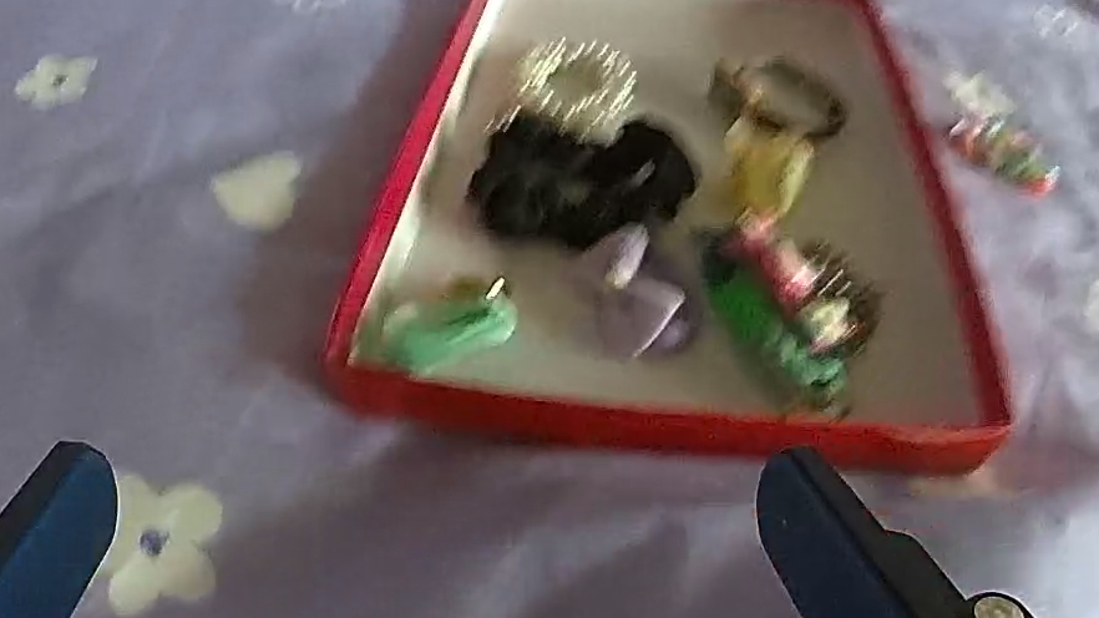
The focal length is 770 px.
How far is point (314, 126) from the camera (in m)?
0.32
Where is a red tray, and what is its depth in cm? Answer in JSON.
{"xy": [669, 21], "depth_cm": 38.3}
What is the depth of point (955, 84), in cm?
34.3
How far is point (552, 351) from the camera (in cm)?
24.5
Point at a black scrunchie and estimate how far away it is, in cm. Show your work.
Location: (545, 185)
Edge pixels: (474, 177), (696, 189)
Span in the image = sqrt((696 - 474)**2 + (189 - 177)**2) = 222 px
Actual span ~ 8.4 cm
Depth = focal length * actual span / span in the image = 770 * 8.4 / 222 = 29.1 cm
